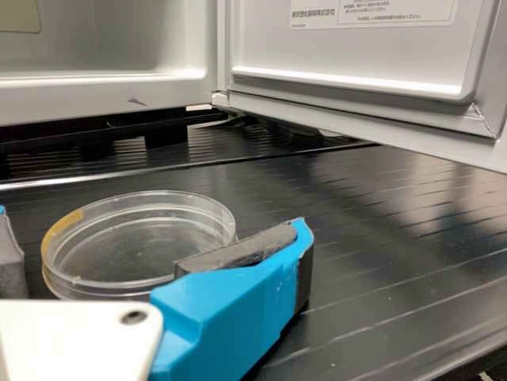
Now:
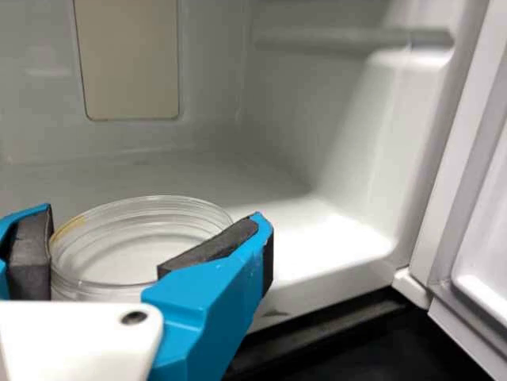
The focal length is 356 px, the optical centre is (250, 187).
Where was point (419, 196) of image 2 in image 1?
[211, 33]
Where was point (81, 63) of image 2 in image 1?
out of view
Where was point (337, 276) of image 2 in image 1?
[172, 85]
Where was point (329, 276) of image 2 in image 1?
[166, 83]
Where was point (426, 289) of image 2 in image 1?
[227, 93]
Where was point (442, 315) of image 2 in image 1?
[236, 100]
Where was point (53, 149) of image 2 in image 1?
out of view
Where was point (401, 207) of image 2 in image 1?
[204, 44]
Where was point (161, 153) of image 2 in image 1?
[30, 62]
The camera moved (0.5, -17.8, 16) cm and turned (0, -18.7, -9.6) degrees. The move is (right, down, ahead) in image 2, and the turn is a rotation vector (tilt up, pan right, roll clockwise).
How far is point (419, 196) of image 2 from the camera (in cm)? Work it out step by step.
Match in image 1: (211, 33)
Lens distortion: small
With the camera's turn undone = (211, 33) rotated by (0, 18.7, 9.6) degrees = (356, 34)
Disparity in y = 34 - 196 = -162 px
Pixels from centre = 34 - 187 = -153 px
Depth = (focal length * move down - pixels from centre * move ahead) / disparity = (356 * (-17.8) - (-153) * 16) / (-162) = (-6336.8 - (-2448)) / (-162) = -3888.8 / (-162) = 24.0 cm
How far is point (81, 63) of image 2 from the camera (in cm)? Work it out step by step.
Match in image 1: out of view, so can't triangulate
Estimated depth ≈ 37.3 cm
